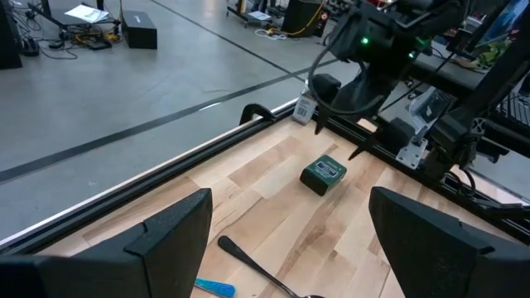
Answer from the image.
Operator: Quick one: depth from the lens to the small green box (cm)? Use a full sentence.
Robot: The distance from the camera to the small green box is 51.3cm.
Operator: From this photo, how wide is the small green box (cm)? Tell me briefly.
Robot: The breadth of the small green box is about 6.0cm.
